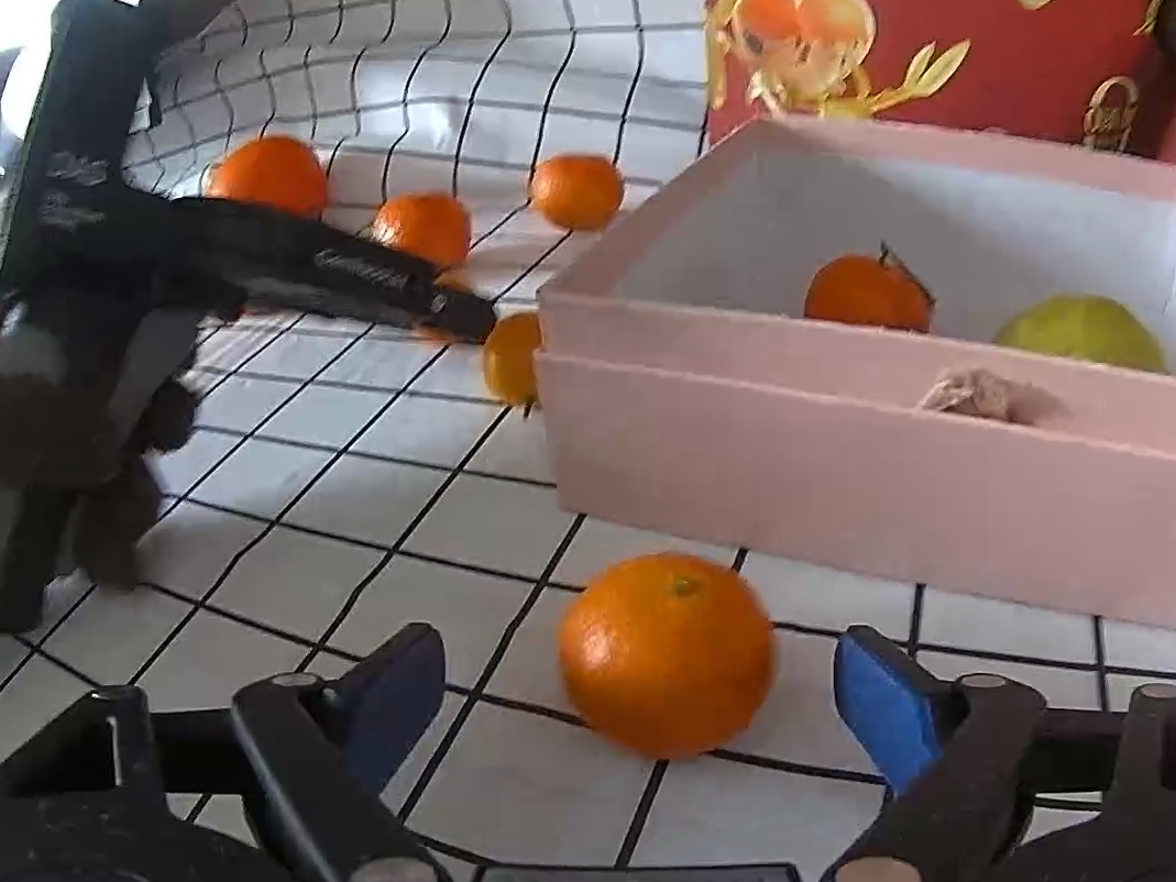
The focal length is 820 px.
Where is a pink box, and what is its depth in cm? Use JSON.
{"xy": [715, 415], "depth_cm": 19.2}
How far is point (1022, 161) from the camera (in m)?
0.296
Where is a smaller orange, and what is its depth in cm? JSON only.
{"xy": [574, 191], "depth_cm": 40.1}
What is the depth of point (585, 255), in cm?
21.4
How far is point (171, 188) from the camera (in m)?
0.553
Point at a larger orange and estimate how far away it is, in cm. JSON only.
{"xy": [667, 643], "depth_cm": 14.7}
